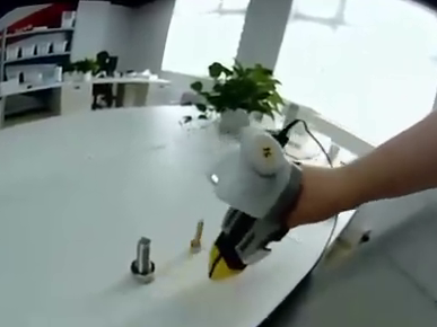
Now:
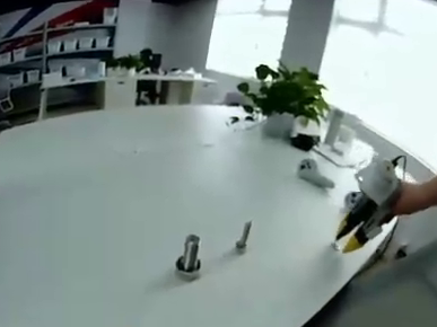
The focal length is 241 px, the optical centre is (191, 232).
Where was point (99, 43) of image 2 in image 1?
[57, 47]
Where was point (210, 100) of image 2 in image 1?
[166, 101]
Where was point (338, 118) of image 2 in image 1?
[293, 112]
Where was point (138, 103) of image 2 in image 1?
[94, 107]
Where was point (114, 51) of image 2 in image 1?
[71, 55]
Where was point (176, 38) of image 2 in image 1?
[133, 40]
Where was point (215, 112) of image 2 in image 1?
[169, 112]
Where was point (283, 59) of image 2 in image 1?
[239, 57]
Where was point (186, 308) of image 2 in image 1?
[144, 311]
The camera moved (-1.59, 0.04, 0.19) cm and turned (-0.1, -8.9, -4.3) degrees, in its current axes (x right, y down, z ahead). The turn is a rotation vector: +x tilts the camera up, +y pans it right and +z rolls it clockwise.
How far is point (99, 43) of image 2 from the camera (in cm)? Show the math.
In image 1: (57, 47)
Lens distortion: too large to triangulate
Depth by eye ≈ 404.5 cm
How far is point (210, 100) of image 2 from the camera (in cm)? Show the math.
In image 1: (166, 101)
Lens distortion: too large to triangulate
Depth by eye ≈ 339.2 cm
